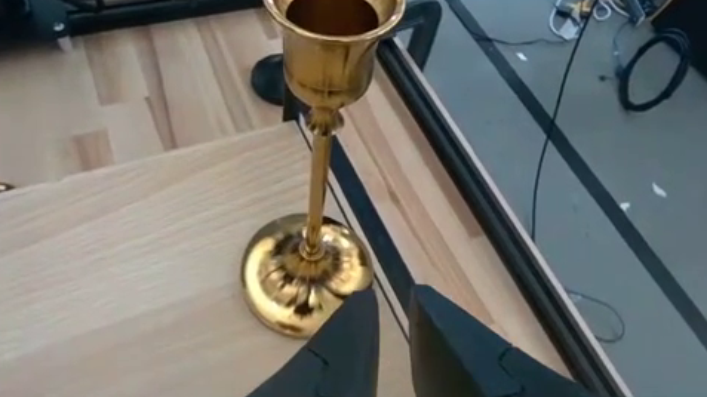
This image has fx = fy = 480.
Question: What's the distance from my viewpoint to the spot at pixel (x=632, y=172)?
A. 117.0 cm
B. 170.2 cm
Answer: B

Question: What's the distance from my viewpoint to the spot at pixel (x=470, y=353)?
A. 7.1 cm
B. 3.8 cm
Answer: A

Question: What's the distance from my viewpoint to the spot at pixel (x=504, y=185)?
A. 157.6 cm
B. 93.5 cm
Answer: A

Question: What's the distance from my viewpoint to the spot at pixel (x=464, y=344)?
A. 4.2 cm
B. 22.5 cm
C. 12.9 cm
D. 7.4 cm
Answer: D

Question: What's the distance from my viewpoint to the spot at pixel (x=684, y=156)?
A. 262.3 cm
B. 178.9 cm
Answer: B

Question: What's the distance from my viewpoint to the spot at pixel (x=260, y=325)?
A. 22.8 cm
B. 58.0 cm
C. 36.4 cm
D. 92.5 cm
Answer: A

